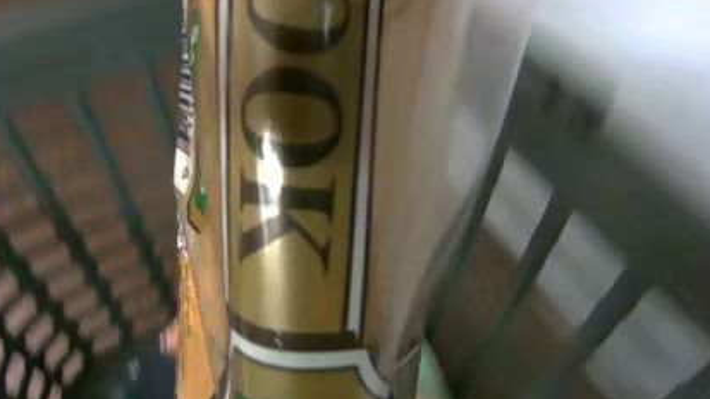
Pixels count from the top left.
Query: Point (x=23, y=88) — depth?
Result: 23.7 centimeters
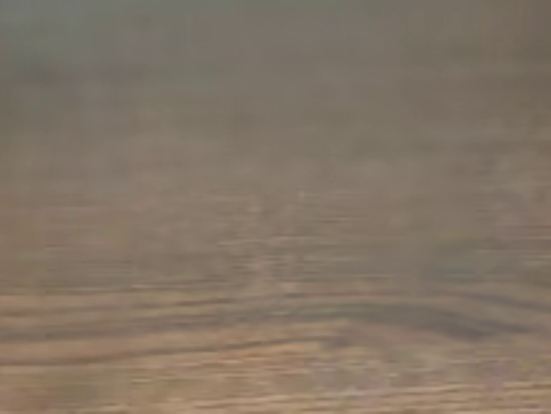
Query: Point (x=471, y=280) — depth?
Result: 31.4 centimeters
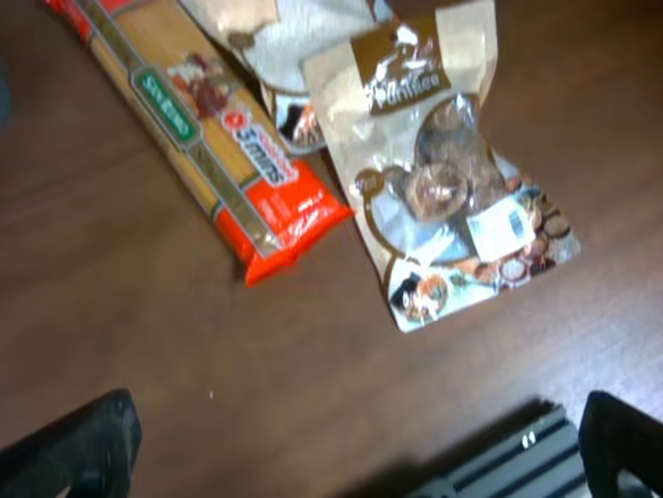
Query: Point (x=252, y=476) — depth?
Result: 33.0 centimeters
